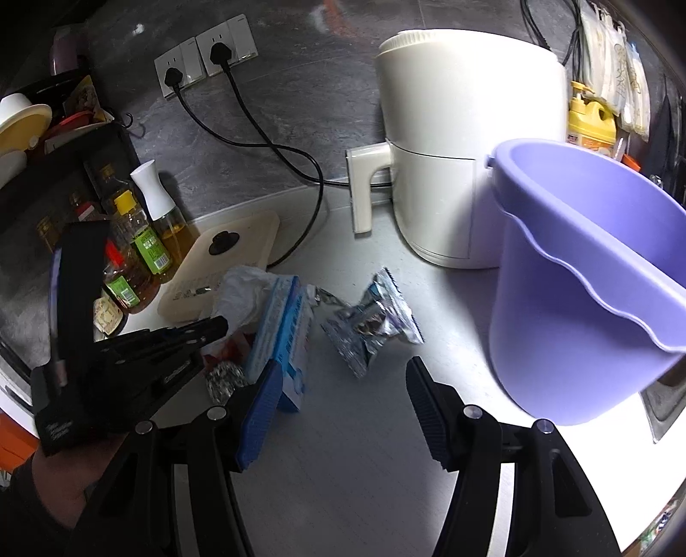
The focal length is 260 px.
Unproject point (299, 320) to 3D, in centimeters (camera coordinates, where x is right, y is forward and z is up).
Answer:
(-3.8, 22.9, -2.4)

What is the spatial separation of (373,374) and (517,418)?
0.13 metres

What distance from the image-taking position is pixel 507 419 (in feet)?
0.53

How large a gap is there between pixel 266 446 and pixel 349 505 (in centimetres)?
8.5

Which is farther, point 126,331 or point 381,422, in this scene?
point 126,331

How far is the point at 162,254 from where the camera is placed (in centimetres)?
38.8

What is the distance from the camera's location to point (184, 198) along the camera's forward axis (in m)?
0.42

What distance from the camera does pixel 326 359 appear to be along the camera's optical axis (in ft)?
0.80

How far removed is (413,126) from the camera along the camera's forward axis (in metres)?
0.20

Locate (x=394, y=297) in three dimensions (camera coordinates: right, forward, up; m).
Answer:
(0.044, 0.223, -0.003)

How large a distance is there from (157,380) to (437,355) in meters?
0.21

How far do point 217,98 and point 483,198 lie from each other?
414mm

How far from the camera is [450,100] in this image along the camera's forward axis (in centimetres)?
15.7

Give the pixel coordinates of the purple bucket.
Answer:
[579,300]

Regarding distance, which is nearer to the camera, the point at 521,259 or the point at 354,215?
the point at 521,259

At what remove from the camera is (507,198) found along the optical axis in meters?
0.10

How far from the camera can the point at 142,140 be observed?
1.050 ft

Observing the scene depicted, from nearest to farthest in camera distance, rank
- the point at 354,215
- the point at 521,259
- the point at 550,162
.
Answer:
the point at 521,259 < the point at 550,162 < the point at 354,215
